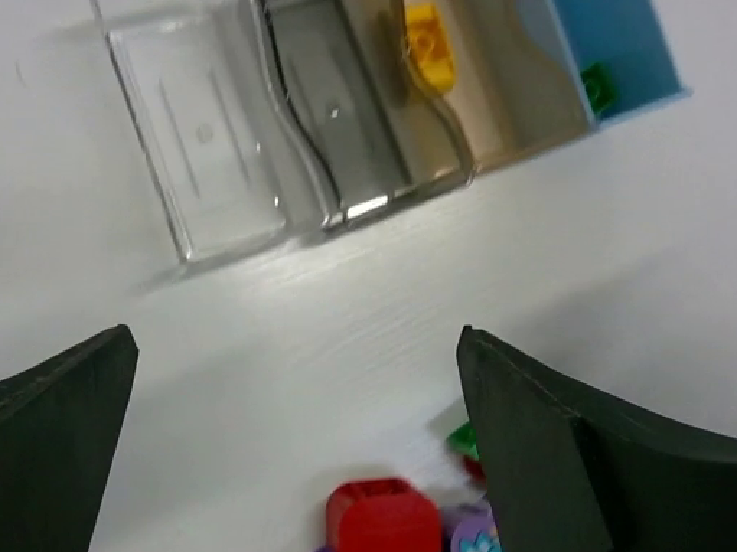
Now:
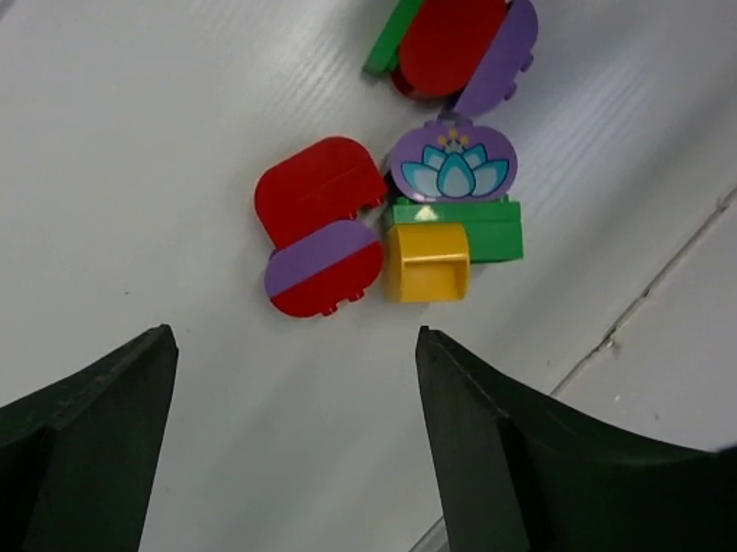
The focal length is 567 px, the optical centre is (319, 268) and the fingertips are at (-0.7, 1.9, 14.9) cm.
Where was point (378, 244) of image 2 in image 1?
out of view
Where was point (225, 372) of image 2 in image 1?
out of view
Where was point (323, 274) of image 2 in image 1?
out of view
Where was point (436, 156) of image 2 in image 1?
[485, 543]
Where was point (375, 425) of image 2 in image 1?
out of view
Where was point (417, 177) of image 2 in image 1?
out of view
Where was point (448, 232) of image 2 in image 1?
out of view
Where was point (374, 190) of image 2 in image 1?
[431, 547]
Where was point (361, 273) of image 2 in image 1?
out of view
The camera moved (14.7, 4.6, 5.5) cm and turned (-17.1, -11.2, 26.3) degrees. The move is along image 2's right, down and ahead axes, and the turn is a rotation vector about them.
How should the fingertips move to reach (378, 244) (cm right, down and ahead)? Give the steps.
In image 1: out of view, so can't triangulate
Depth by eye ≈ 28.6 cm
Right of the camera = (x − centre x) × depth / focal length = (378 − 319) × 28.6 / 567 = 3.0 cm
Down from the camera = (y − centre y) × depth / focal length = (244 − 268) × 28.6 / 567 = -1.2 cm
From the fingertips = (right, down, depth) − fingertips = (3.0, -1.2, 28.6) − (-0.7, 1.9, 14.9) = (3.7, -3.1, 13.7) cm
If I closed now, would that point be between the fingertips? no
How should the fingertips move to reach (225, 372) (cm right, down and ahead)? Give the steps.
In image 1: out of view, so can't triangulate
Depth by eye ≈ 32.7 cm
Right of the camera = (x − centre x) × depth / focal length = (225 − 319) × 32.7 / 567 = -5.4 cm
Down from the camera = (y − centre y) × depth / focal length = (372 − 268) × 32.7 / 567 = 6.0 cm
From the fingertips = (right, down, depth) − fingertips = (-5.4, 6.0, 32.7) − (-0.7, 1.9, 14.9) = (-4.7, 4.1, 17.8) cm
If I closed now, would that point be between the fingertips? no
